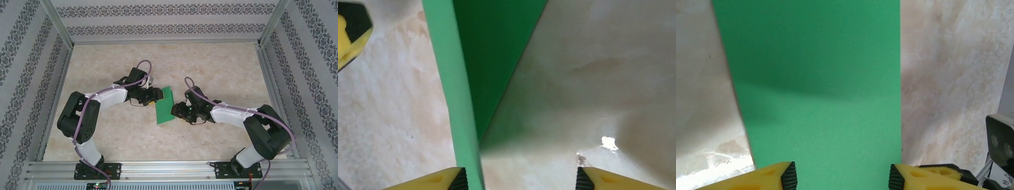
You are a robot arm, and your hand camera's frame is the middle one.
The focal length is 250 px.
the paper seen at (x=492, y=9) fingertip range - 0.08 m
